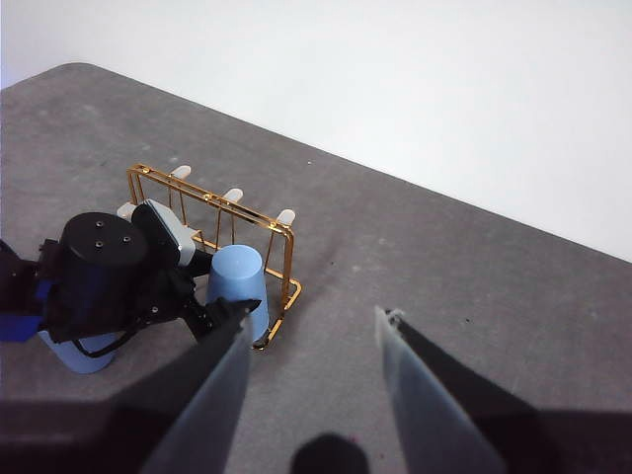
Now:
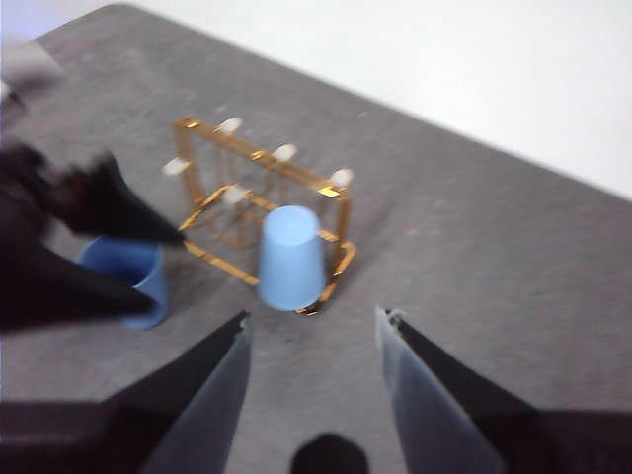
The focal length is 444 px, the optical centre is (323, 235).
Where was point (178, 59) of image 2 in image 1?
[133, 114]
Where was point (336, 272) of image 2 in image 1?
[284, 307]
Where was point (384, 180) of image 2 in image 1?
[330, 221]
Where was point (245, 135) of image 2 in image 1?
[197, 182]
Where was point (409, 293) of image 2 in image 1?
[354, 325]
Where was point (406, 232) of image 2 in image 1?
[350, 268]
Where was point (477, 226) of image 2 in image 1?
[415, 261]
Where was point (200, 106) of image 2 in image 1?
[154, 156]
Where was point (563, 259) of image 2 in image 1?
[493, 288]
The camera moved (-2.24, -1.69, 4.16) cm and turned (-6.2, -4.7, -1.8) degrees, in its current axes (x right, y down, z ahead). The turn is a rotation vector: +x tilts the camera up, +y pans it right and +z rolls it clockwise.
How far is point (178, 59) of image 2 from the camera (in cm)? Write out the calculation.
Same point in image 1: (133, 114)
Lens distortion: small
Without the rotation = (133, 114) rotated by (6.2, 4.7, 1.8) degrees = (173, 60)
Disparity in x = 173 - 178 = -5 px, too small to triangulate
Depth ~ 87.4 cm
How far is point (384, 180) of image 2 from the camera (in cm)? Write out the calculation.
Same point in image 1: (330, 221)
Lens distortion: small
Without the rotation = (330, 221) rotated by (6.2, 4.7, 1.8) degrees = (368, 173)
Disparity in x = 368 - 384 = -16 px
Pixels from centre = 368 - 323 = 45 px
Depth = (focal length * move right - pixels from centre * move ahead) / disparity = (444 * (-2.24) - 45 * 4.16) / (-16) = (-994.56 - 187.2) / (-16) = -1181.76 / (-16) = 73.9 cm
